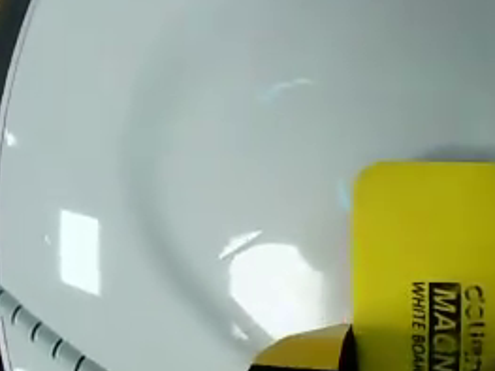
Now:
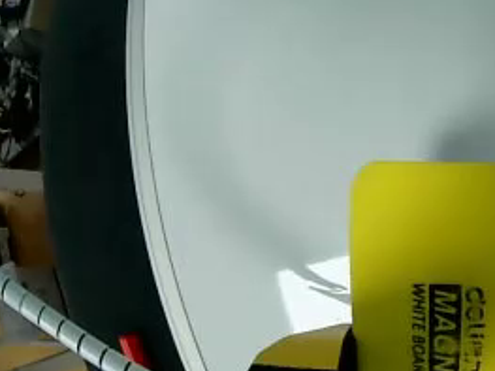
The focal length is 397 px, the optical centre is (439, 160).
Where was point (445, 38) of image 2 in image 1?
[169, 15]
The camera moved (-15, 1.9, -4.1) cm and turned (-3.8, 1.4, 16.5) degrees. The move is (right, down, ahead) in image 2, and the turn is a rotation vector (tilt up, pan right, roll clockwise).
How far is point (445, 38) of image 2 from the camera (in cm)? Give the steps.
Match in image 1: (169, 15)
Lens distortion: too large to triangulate
Depth ≈ 18.1 cm
